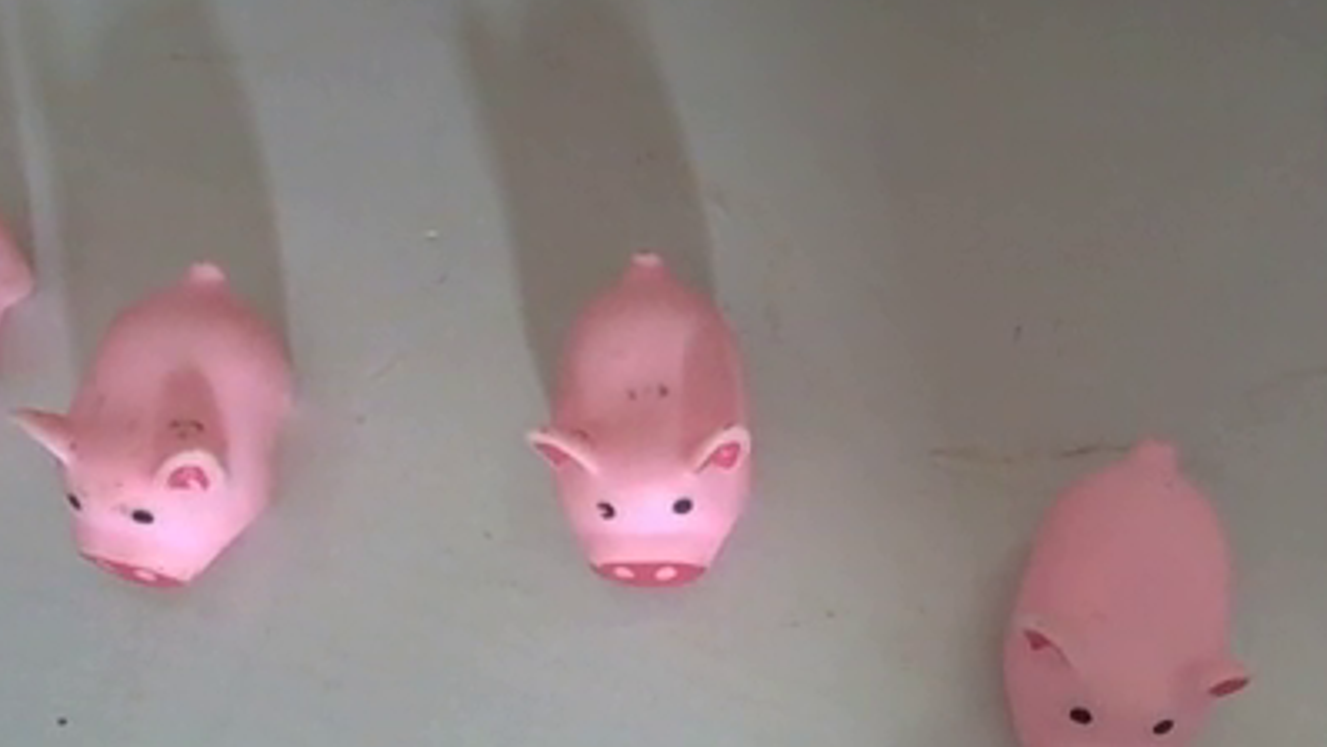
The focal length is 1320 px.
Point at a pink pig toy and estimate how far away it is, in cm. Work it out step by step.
Pixel: (645, 445)
Edge pixels: (599, 571), (705, 297)
Apparent size = √((705 − 599)² + (571 − 297)²) = 294 px
Real size ≈ 4.5 cm
Depth = focal length × real size / apparent size = 1320 × 4.5 / 294 = 20.2 cm
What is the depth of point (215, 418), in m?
0.201
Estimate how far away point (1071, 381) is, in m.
0.223
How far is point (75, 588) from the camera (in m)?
0.215
